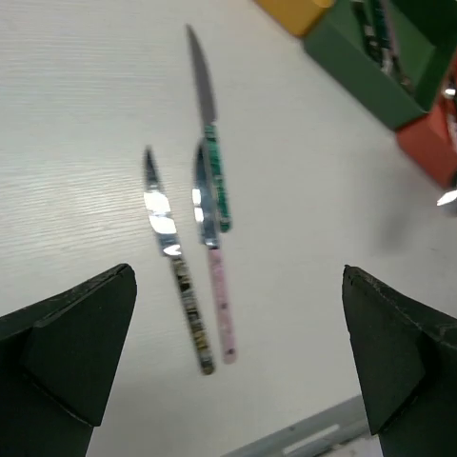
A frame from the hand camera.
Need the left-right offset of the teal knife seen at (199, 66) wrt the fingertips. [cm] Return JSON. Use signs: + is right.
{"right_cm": -5.4}
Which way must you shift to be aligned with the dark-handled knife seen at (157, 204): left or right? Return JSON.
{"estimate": "left"}
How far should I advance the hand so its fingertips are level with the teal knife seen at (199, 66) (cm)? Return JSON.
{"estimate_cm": 32.3}
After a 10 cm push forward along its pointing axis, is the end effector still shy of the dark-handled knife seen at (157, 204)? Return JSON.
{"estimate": true}
